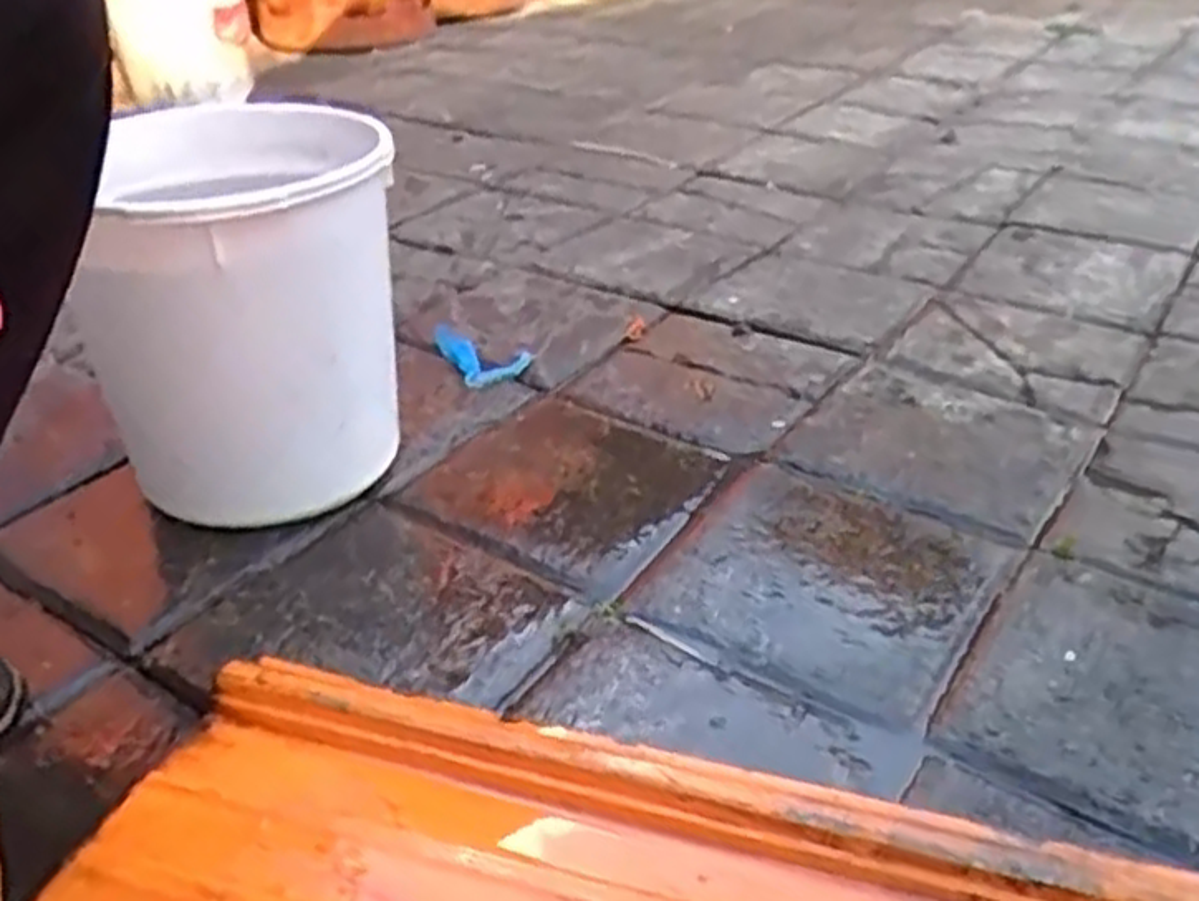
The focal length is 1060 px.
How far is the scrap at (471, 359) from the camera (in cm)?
101.1
